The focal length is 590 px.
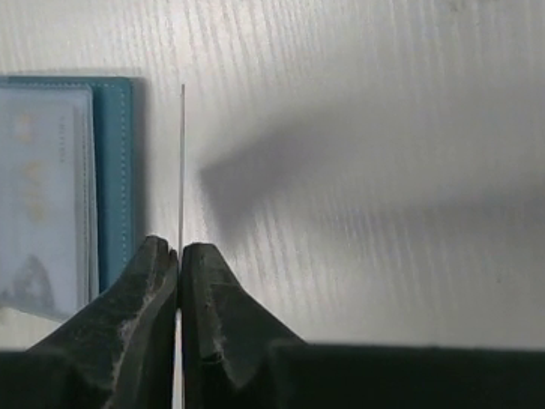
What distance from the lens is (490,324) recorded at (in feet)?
0.733

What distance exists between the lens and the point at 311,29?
21.2cm

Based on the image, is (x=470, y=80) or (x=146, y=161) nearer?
(x=470, y=80)

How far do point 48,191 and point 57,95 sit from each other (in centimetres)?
4.0

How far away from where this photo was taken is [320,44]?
21.3cm

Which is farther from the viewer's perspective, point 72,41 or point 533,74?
point 72,41

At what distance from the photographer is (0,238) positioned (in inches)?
9.57

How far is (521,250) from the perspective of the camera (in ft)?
0.709

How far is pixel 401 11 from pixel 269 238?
0.094 m

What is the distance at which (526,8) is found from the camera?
0.200 meters

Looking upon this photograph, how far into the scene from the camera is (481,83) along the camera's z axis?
207 millimetres

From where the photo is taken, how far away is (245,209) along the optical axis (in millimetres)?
230

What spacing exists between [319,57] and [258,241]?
7.3 cm

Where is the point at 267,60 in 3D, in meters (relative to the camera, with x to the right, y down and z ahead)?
(-0.002, -0.053, 0.217)

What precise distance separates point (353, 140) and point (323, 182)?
0.019m

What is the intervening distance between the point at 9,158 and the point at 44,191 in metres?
0.020

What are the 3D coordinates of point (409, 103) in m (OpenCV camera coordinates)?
(0.047, -0.035, 0.212)

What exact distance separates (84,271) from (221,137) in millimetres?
80

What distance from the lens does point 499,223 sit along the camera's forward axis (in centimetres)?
21.5

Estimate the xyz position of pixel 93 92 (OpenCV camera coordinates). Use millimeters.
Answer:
(-71, -44, 225)
